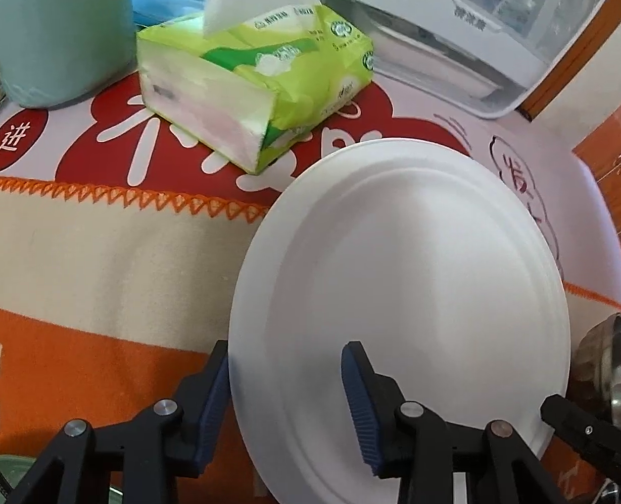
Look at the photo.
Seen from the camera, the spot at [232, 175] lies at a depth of 0.150 metres.
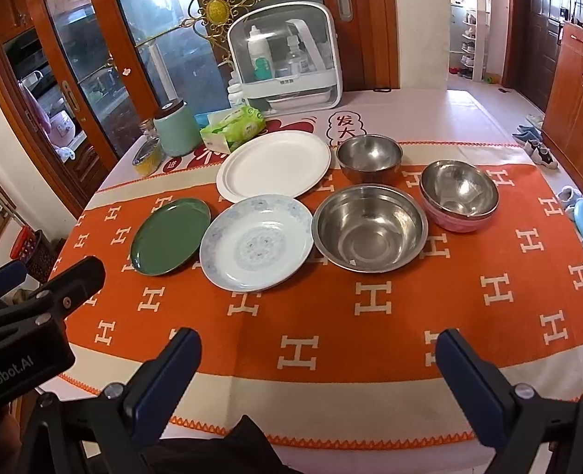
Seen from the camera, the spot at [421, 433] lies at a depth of 0.220 metres.
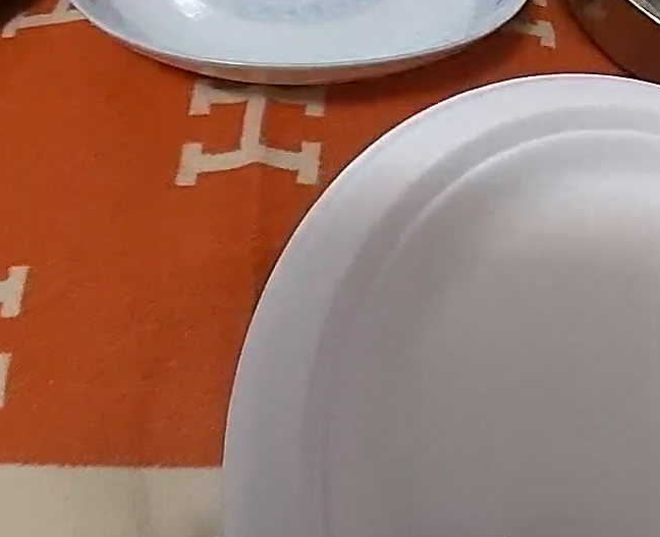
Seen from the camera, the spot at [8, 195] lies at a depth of 0.182 metres.
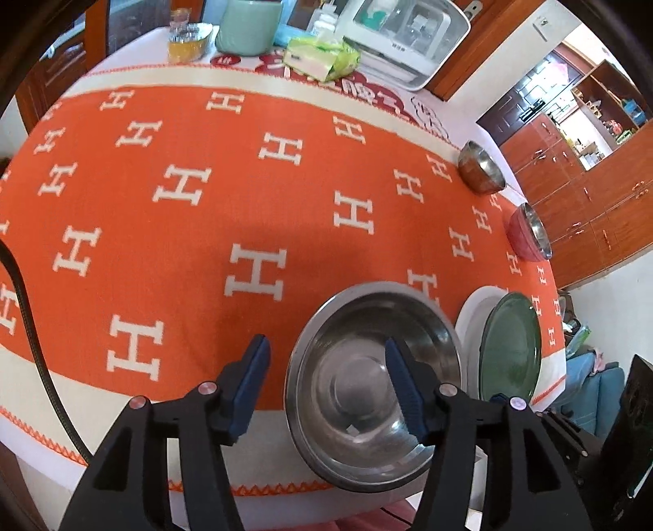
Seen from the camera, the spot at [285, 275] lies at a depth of 0.200 metres.
